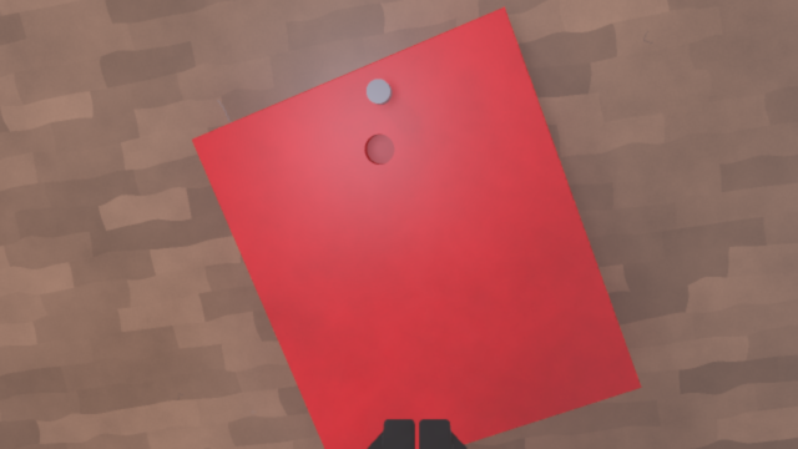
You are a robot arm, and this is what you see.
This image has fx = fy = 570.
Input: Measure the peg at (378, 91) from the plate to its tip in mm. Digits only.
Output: 10
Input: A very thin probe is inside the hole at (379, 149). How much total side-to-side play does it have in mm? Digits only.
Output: 15
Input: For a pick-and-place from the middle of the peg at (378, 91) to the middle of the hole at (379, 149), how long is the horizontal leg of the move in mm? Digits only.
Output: 28
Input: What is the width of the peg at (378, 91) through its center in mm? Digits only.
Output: 12
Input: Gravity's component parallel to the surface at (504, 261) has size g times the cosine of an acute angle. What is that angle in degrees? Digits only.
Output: 90
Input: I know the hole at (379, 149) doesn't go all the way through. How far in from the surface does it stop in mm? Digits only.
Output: 10
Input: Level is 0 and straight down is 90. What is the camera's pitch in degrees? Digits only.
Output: 80
